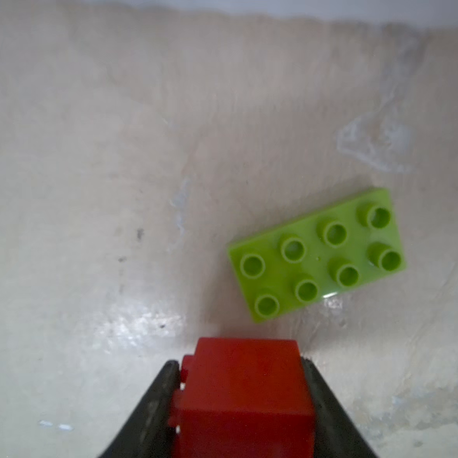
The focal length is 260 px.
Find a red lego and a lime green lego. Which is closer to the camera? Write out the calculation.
Red lego: pixel (245, 408), depth ~ 7.3 cm
Lime green lego: pixel (316, 255), depth ~ 10.1 cm
Compare the depths: 7.3 < 10.1
Answer: red lego
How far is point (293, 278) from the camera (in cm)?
10.3
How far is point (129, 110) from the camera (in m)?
0.10
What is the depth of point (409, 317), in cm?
11.8
